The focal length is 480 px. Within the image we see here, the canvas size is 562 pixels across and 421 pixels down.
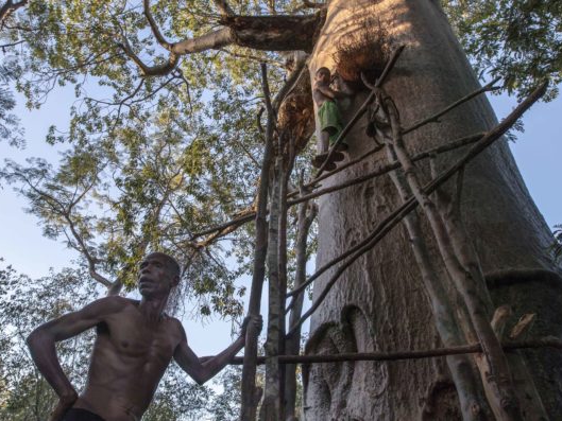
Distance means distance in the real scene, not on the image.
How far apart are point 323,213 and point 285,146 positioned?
2.24 feet

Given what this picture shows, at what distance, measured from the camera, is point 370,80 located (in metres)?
3.17

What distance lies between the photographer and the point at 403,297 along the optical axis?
1918mm

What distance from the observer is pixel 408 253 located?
6.75ft

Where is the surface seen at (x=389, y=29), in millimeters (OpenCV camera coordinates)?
(758, -1282, 3486)

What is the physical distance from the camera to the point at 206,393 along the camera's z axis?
16.1 meters

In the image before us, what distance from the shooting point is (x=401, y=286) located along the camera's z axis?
195cm

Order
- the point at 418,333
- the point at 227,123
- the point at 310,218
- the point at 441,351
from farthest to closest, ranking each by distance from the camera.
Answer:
the point at 227,123, the point at 310,218, the point at 418,333, the point at 441,351

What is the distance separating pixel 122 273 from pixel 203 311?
1.41 meters

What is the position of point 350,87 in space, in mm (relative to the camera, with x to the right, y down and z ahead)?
(444, -802, 3194)

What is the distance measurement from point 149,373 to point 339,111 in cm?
192

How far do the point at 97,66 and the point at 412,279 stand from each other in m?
9.94

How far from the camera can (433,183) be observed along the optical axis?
148 cm

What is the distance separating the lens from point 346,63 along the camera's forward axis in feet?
10.5

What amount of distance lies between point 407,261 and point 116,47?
9.56 metres

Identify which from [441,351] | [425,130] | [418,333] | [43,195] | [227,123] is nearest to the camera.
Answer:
[441,351]

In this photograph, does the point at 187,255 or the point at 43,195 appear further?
the point at 43,195

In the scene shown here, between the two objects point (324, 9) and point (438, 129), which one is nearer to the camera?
point (438, 129)

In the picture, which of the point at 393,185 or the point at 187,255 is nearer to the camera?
the point at 393,185

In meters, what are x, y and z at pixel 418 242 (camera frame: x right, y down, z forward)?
(0.39, 0.09, 1.42)

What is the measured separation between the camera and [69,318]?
2.08 m

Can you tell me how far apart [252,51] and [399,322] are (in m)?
10.3

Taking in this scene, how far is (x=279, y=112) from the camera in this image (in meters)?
4.63
